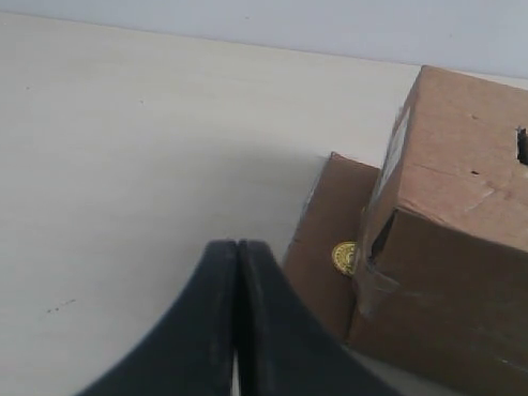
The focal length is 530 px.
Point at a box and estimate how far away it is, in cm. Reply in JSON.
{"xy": [468, 262], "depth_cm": 26.3}
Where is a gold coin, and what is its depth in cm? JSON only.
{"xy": [344, 252], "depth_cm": 38.1}
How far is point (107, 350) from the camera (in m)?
0.31
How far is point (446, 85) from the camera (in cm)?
39.1
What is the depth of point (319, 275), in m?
0.36
